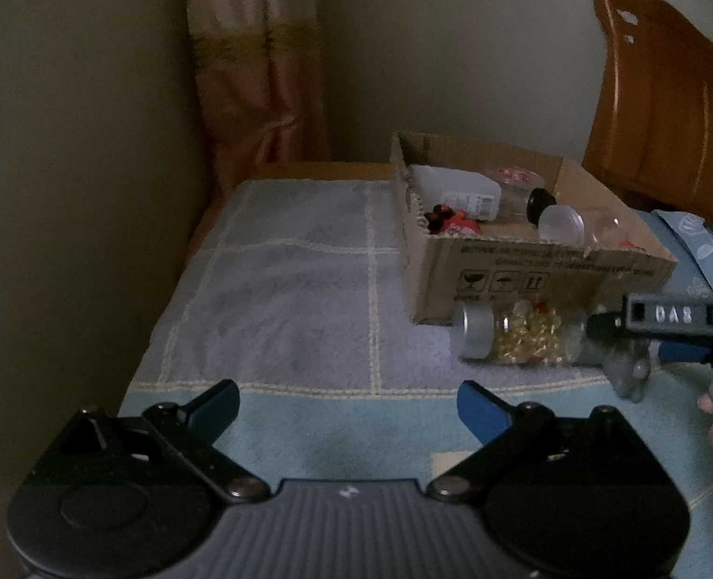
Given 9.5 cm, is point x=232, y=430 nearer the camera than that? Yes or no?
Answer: no
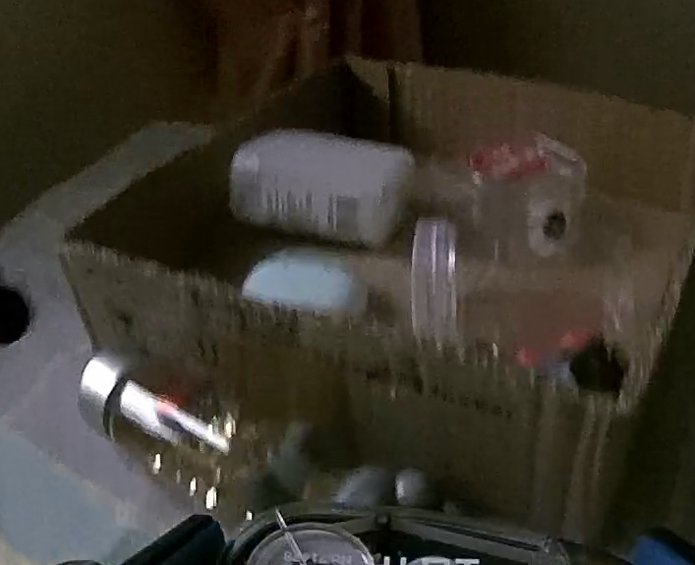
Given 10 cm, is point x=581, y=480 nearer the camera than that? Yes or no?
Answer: no
